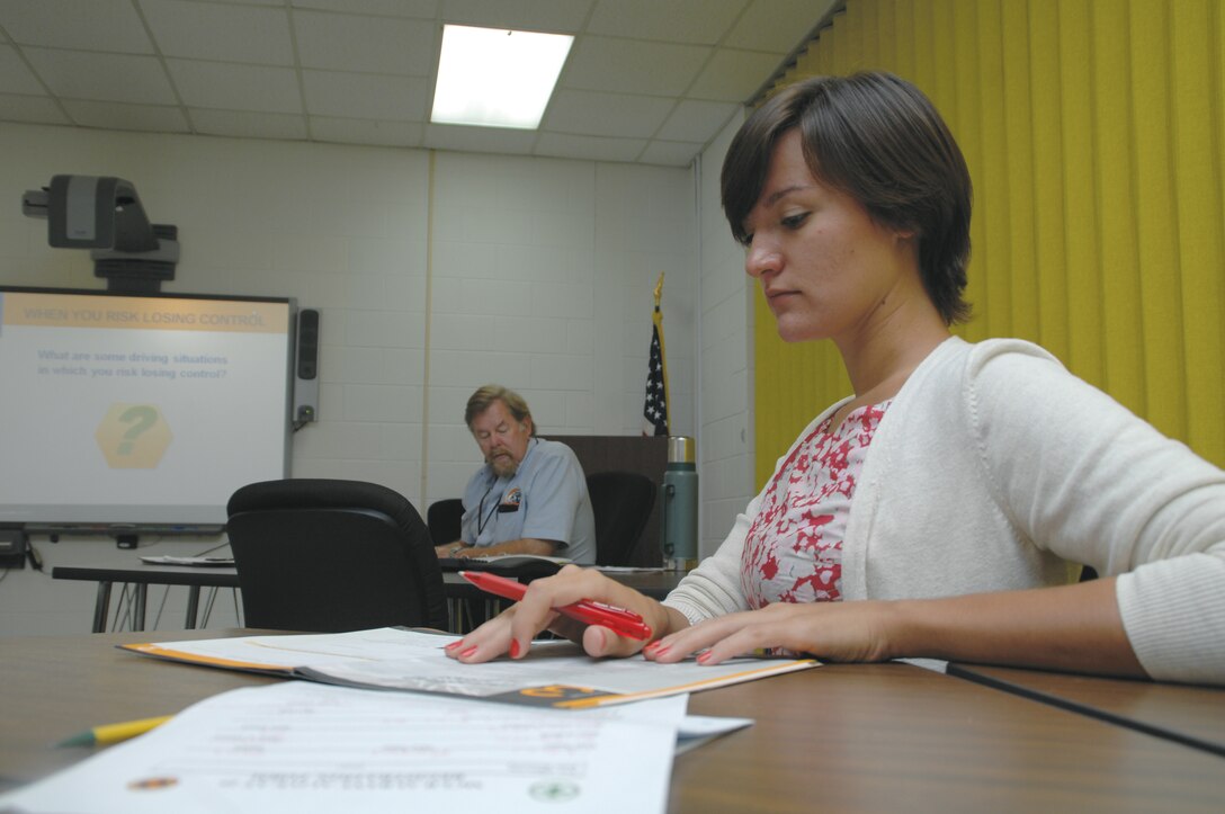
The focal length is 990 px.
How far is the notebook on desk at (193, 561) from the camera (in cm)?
262.7
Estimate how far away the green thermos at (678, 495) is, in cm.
270.1
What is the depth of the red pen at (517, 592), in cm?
79.5
